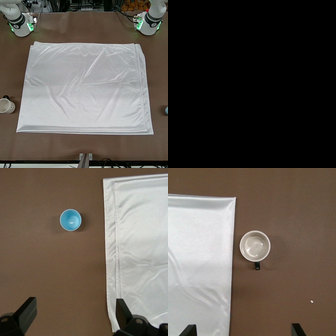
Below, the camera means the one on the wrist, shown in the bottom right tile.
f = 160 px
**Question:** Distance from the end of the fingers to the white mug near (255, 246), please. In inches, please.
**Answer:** approx. 17.1 inches

